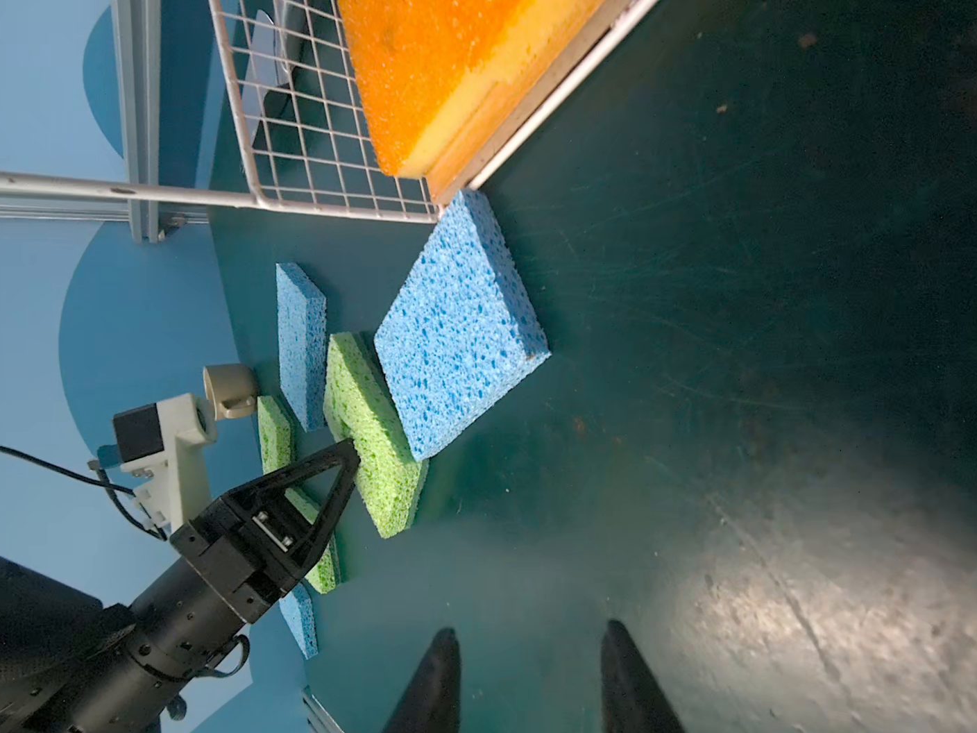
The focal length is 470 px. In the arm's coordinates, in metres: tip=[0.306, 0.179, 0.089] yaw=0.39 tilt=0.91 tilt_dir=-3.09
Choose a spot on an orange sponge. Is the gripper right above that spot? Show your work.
Orange sponge: pixel (449, 62)
Going straight down, the gripper lands at: (712, 519)
Error right in the image ≈ -0.082 m
Error up in the image ≈ 0.133 m
Image right, in the arm's axes = (cos(yaw), sin(yaw)) = (cos(0.39), sin(0.39)) = (0.925, 0.380)
Image up, in the arm's axes = (-sin(yaw), cos(yaw)) = (-0.380, 0.925)
Move = error right × image right + error up × image up = -0.082 × (0.925, 0.380) + 0.133 × (-0.380, 0.925) = (-0.126, 0.092) m
Target = tip + move = (0.306, 0.179) + (-0.126, 0.092) = (0.180, 0.271) m
Distance to move = √((-0.126)² + 0.092²) = 0.156 m
Lined up (within 0.02 m)? 0.156 ≥ 0.02, so no
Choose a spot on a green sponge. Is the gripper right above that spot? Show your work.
Green sponge: pixel (357, 409)
Going straight down, the gripper lands at: (712, 519)
Error right in the image ≈ -0.225 m
Error up in the image ≈ -0.009 m (as if seen from straight overhead; perspective puts the point's pixel above the landing spot)
Image right, in the arm's axes = (cos(yaw), sin(yaw)) = (cos(0.39), sin(0.39)) = (0.925, 0.380)
Image up, in the arm's axes = (-sin(yaw), cos(yaw)) = (-0.380, 0.925)
Move = error right × image right + error up × image up = -0.225 × (0.925, 0.380) + (-0.009) × (-0.380, 0.925) = (-0.205, -0.094) m
Target = tip + move = (0.306, 0.179) + (-0.205, -0.094) = (0.101, 0.085) m
Distance to move = √((-0.205)² + (-0.094)²) = 0.226 m
Lined up (within 0.02 m)? 0.226 ≥ 0.02, so no
